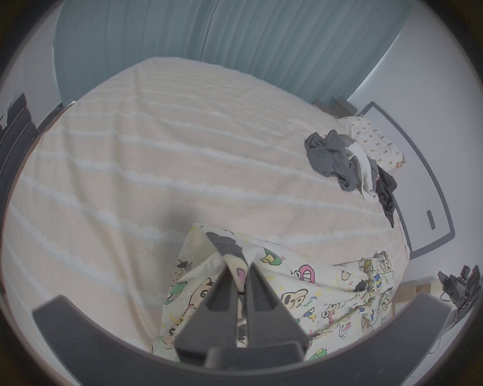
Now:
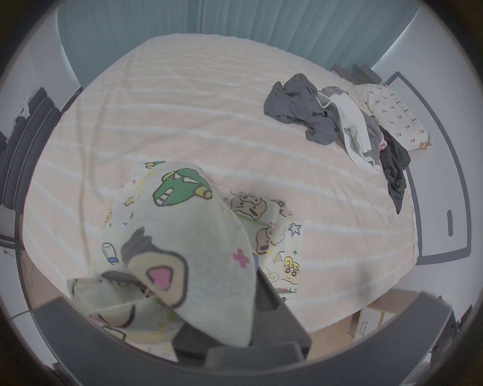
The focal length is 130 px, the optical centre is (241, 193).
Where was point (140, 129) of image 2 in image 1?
[210, 191]
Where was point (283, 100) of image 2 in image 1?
[328, 158]
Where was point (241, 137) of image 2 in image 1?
[313, 198]
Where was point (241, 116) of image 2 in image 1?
[304, 175]
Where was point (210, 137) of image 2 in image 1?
[295, 202]
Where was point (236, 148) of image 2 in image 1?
[316, 211]
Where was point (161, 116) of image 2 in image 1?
[233, 173]
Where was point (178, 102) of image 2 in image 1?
[242, 153]
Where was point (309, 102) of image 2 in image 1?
[345, 159]
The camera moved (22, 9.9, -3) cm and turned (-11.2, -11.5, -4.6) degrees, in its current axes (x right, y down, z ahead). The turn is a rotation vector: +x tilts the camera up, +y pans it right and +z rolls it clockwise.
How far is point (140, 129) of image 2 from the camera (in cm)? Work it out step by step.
Match in image 1: (210, 191)
Lens distortion: too large to triangulate
Depth ≈ 22.9 cm
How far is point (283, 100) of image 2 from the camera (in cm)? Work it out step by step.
Match in image 1: (328, 158)
Lens distortion: too large to triangulate
Depth ≈ 28.9 cm
